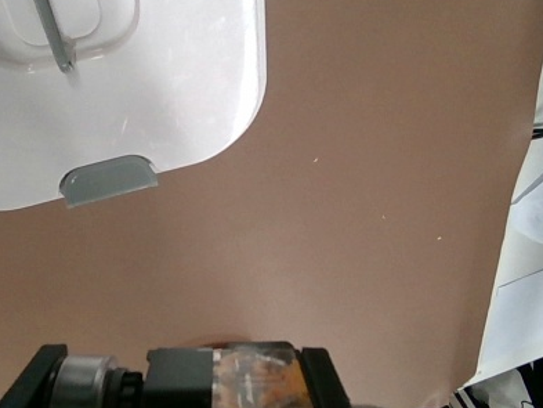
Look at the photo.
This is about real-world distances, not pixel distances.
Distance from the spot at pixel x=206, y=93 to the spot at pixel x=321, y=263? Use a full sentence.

The spot at pixel x=321, y=263 and the spot at pixel x=206, y=93 sit about 47.5 cm from each other.

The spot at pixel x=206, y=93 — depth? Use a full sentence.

From where the picture was taken, the spot at pixel x=206, y=93 is about 33.7 cm away.

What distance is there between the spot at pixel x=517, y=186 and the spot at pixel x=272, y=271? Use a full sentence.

The Euclidean distance from the spot at pixel x=517, y=186 to the spot at pixel x=272, y=271 measures 37.8 cm.

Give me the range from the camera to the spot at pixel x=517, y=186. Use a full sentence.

The spot at pixel x=517, y=186 lies at roughly 81.0 cm from the camera.

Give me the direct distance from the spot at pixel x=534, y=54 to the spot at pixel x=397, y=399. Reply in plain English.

Straight-line distance, the spot at pixel x=534, y=54 to the spot at pixel x=397, y=399: 80.8 cm.

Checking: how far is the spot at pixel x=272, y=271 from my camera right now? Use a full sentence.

Judging by eye, the spot at pixel x=272, y=271 is 74.8 cm from the camera.

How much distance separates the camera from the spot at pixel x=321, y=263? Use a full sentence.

In this image, the depth of the spot at pixel x=321, y=263 is roughly 77.3 cm.

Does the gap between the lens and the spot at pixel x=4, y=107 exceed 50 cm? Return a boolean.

False

